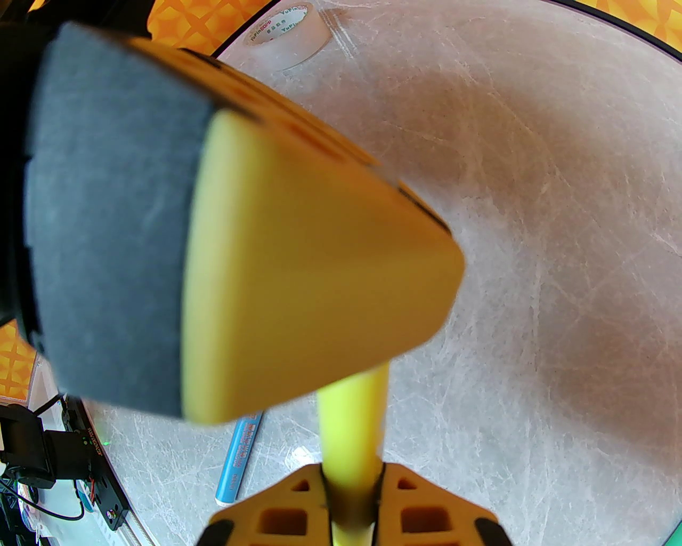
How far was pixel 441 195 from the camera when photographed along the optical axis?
0.22 meters

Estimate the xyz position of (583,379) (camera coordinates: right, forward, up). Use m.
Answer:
(0.133, 0.160, -0.048)

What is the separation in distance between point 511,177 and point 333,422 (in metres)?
0.20

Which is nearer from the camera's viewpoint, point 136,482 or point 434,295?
point 434,295

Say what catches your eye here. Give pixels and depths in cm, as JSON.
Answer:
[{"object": "yellow pen", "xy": [353, 415], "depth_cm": 6.7}]

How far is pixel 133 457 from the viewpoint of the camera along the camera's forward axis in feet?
0.93

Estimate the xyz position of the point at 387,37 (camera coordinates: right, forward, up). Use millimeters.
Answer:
(45, 292, 262)

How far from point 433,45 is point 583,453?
34.6cm

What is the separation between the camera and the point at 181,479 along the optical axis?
0.25 m

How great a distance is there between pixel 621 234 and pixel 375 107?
0.21 meters

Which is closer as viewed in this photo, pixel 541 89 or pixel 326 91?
pixel 541 89

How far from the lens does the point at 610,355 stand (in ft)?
0.51

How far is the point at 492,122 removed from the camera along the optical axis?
222mm

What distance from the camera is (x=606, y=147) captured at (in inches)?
7.10

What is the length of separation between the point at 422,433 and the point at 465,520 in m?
0.14

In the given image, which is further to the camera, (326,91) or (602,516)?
(326,91)

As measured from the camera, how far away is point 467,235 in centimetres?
21.0

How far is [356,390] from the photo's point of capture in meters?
0.07
